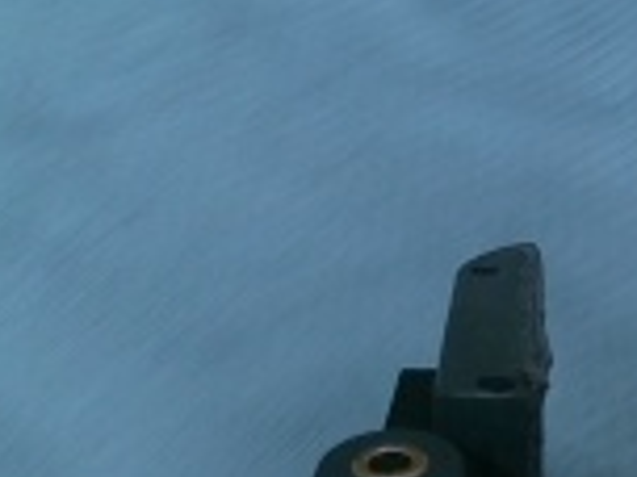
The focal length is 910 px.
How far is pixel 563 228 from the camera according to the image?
0.470 feet

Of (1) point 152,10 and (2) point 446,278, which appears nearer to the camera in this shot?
(2) point 446,278

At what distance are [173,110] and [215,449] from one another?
61 mm

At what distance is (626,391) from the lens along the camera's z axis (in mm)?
128

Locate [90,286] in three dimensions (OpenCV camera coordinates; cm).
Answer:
(-3.3, 0.8, 15.0)

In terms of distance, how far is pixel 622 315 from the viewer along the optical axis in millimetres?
134

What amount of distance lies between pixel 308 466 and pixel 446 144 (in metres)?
0.06

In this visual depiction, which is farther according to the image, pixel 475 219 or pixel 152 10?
pixel 152 10

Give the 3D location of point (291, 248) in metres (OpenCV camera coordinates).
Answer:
(-0.003, 0.002, 0.148)

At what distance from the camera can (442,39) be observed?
0.17m

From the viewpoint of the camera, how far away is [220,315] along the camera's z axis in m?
0.14

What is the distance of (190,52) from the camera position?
171 mm

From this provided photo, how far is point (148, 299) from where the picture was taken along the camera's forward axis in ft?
0.48

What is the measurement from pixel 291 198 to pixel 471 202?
2.9 centimetres

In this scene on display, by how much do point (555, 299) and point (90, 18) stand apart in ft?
0.32

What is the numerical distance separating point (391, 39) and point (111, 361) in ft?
0.24

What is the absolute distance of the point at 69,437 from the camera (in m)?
0.14

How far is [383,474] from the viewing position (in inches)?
2.74

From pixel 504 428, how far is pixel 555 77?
3.93 inches

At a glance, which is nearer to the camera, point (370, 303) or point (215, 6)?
point (370, 303)

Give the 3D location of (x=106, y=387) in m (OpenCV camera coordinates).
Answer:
(-0.029, 0.022, 0.141)
